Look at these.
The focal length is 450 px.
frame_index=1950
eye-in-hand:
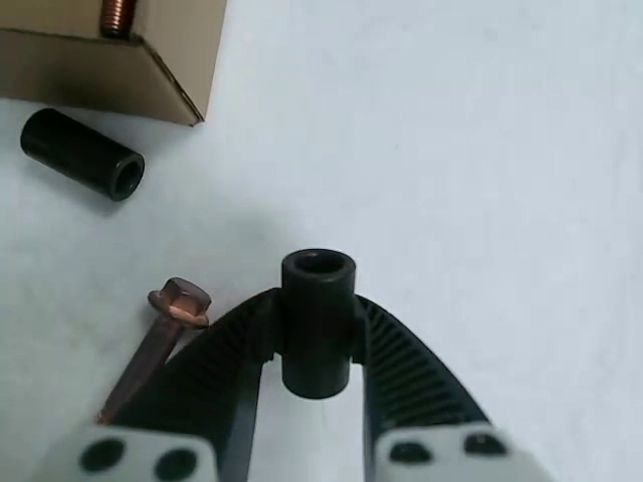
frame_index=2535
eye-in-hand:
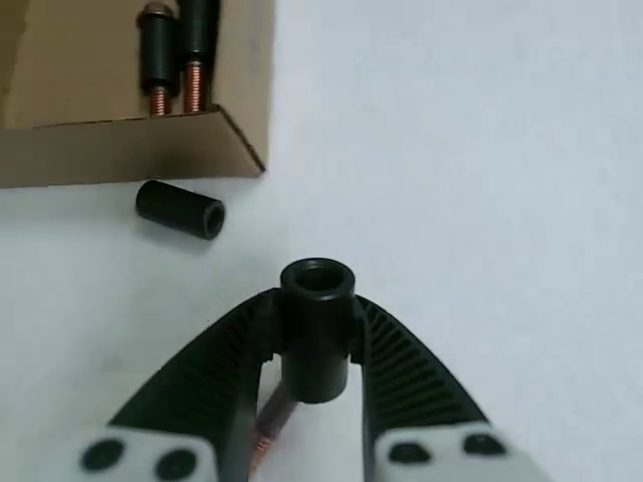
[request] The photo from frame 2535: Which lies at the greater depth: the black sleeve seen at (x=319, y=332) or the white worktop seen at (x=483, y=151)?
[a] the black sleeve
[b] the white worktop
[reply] b
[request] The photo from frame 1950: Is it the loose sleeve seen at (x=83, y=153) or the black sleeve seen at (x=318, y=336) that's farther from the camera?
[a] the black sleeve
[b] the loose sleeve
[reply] b
